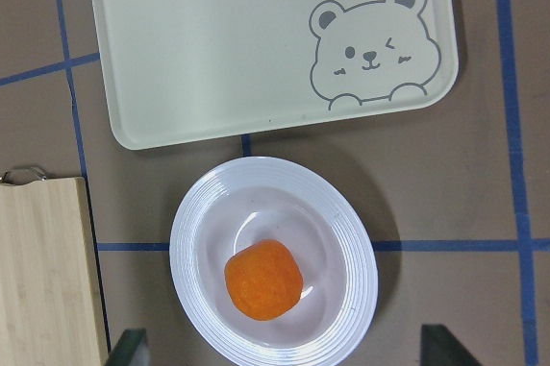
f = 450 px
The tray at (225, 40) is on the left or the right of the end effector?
left
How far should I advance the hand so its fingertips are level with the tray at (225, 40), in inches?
approximately 13 in
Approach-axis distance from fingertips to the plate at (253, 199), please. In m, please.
approximately 0.30 m
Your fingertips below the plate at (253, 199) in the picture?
yes
